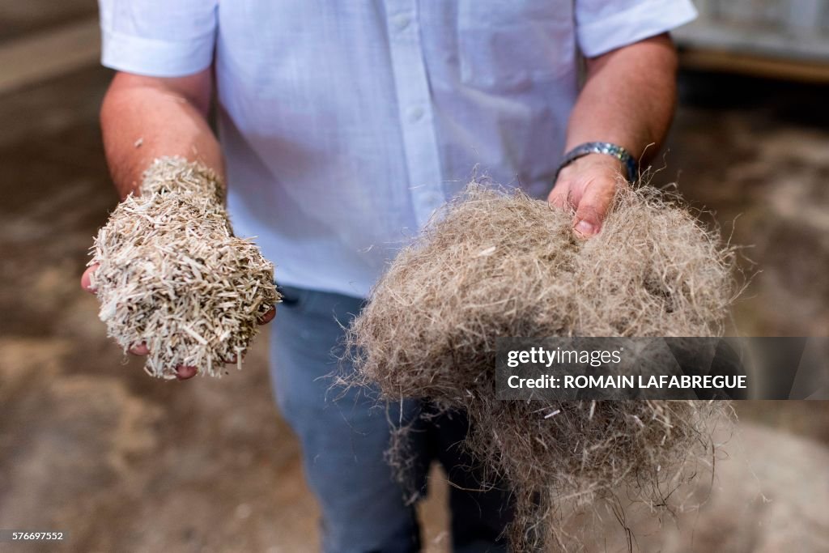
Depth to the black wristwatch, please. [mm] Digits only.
1091
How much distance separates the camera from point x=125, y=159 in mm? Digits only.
1092
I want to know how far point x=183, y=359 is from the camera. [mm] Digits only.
924
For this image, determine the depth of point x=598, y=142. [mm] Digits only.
1105
